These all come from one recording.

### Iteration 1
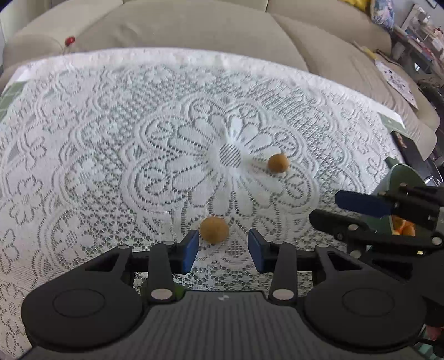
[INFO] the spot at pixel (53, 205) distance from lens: 17.8cm
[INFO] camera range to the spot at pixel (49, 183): 18.7cm

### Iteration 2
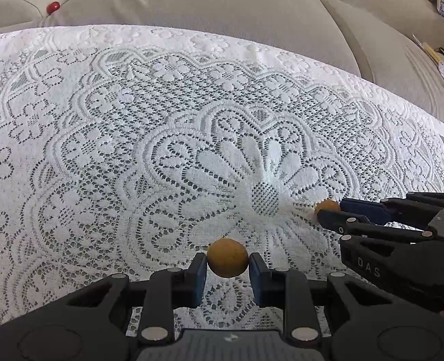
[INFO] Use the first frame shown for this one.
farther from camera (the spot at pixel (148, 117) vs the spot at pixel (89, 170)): the spot at pixel (148, 117)
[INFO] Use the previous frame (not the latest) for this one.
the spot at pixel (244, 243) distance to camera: 20.8cm
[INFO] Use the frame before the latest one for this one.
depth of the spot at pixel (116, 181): 21.0cm
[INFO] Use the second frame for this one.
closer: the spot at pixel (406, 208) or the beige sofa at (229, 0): the spot at pixel (406, 208)
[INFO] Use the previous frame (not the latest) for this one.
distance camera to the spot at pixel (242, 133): 27.8cm
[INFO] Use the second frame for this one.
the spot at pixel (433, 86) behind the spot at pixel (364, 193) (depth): 28.8cm
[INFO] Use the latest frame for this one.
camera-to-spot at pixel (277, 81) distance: 33.6cm
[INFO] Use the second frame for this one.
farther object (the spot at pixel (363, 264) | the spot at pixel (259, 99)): the spot at pixel (259, 99)
